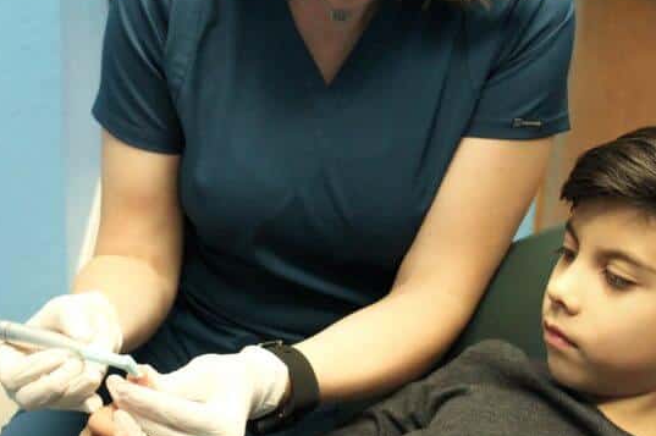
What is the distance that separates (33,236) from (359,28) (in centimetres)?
114

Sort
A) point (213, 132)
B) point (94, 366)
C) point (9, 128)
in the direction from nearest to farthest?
1. point (94, 366)
2. point (213, 132)
3. point (9, 128)

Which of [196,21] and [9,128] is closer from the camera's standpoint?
[196,21]

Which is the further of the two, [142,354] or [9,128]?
[9,128]

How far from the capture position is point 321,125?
125 cm

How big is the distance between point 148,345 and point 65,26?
3.22 feet

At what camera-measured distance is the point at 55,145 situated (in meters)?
2.19

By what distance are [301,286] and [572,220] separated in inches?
13.0

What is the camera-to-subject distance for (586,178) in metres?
1.08

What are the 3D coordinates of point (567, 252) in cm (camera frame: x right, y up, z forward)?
(23, -3, 112)

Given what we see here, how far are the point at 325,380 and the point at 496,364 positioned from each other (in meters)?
0.17

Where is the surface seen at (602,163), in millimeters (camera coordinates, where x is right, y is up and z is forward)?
(250, 50, 1078)

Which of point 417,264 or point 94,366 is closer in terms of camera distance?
point 94,366

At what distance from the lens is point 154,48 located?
1.26m

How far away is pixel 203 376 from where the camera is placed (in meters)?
1.03

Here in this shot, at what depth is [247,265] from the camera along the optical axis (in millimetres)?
1310

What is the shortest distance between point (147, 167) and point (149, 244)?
91 millimetres

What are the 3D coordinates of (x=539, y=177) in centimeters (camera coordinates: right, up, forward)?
(23, 4, 131)

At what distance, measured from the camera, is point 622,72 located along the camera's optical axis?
236 centimetres

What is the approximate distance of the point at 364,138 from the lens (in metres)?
1.25

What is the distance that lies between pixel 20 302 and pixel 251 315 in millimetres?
1040

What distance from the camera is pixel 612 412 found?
1105mm

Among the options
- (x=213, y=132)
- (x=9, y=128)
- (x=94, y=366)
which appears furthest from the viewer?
(x=9, y=128)
